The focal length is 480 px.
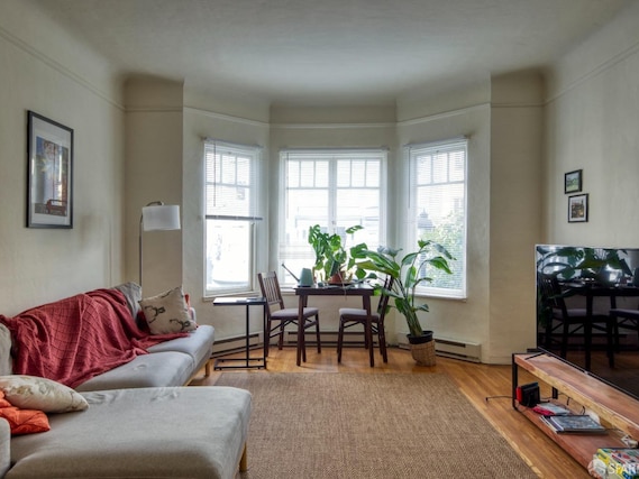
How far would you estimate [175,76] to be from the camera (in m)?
4.74

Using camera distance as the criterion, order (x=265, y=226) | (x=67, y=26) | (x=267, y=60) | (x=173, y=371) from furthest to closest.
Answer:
(x=265, y=226) → (x=267, y=60) → (x=67, y=26) → (x=173, y=371)

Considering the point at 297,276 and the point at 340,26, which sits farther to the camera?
the point at 297,276

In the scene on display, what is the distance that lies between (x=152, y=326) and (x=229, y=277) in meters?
1.59

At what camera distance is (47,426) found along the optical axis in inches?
79.1

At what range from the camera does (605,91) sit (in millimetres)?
3734

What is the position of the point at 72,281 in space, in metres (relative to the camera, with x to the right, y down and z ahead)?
(-1.99, 0.33, 3.82)

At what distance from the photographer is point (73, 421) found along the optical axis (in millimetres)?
2109

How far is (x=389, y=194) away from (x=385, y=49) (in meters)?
1.93

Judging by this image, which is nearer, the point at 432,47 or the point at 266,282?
the point at 432,47

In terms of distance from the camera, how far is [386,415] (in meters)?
3.39

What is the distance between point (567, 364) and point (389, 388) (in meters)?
1.42

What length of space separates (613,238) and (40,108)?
428cm

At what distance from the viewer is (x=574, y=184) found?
165 inches

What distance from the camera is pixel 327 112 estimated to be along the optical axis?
5756 millimetres

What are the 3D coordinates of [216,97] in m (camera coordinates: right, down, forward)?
(-1.13, -1.55, 5.21)

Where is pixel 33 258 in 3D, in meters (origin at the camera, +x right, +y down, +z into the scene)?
(-1.99, 0.13, 3.28)

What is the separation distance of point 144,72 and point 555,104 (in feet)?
12.8

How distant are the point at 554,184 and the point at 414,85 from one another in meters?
1.75

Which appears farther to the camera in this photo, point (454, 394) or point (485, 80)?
point (485, 80)

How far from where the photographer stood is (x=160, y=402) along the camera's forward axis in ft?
7.67

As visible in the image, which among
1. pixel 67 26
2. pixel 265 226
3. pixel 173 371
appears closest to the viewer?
pixel 173 371

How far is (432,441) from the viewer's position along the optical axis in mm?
2975
